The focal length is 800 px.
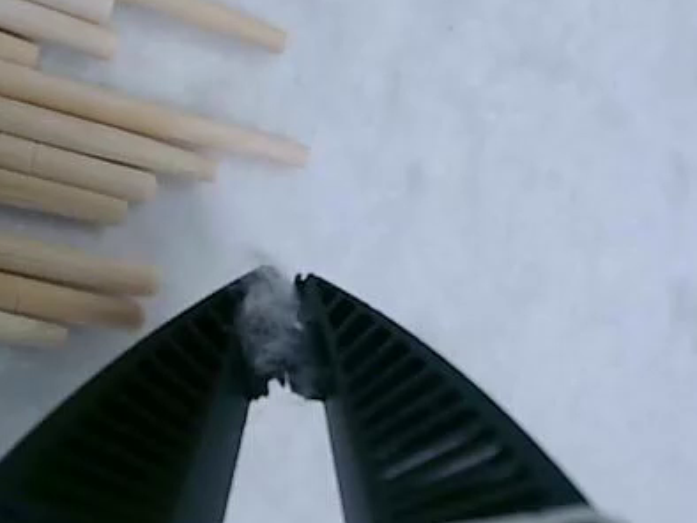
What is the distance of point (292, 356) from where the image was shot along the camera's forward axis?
121 mm

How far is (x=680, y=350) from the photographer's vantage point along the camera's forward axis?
0.181 m

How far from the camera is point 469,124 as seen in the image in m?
0.163

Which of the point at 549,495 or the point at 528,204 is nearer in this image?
the point at 549,495

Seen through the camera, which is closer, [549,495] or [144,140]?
[549,495]

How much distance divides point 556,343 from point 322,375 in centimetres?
7.0

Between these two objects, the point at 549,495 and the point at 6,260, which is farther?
the point at 6,260

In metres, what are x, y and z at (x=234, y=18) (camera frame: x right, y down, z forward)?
(-0.021, -0.044, 0.142)

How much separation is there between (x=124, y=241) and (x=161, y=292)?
0.44 inches

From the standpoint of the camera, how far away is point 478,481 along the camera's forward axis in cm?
9.0

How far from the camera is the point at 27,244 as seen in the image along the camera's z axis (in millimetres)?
130

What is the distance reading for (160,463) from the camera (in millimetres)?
96

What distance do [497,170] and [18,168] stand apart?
9.2 cm

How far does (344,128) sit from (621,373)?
0.081 meters

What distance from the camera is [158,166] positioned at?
138 mm

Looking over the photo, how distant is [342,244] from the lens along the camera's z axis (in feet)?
0.503

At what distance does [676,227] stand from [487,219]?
0.048m

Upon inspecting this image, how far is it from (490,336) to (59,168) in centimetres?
8.9

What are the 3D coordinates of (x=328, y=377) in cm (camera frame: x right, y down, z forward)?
(-0.3, 1.6, 11.4)

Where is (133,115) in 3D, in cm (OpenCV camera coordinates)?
(-3.7, -2.5, 13.6)

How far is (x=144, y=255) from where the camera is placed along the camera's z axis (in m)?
0.140
